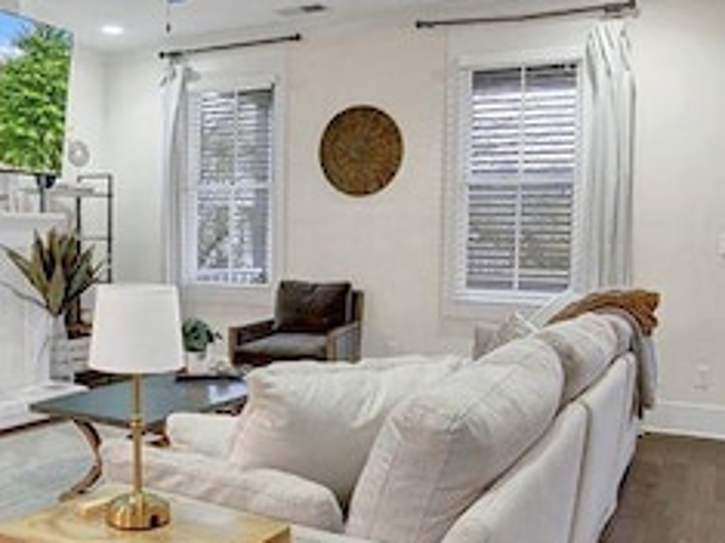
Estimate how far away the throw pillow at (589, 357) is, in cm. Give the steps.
Opposite edges: (560, 363), (632, 332)
Physical size ≈ 24.2 cm
Size in the image = √((632 − 560)² + (363 − 332)²) = 78 px
Focal length ≈ 830 px
Distance from the camera = focal length × physical size / size in the image = 830 × 24.2 / 78 = 257.5 cm
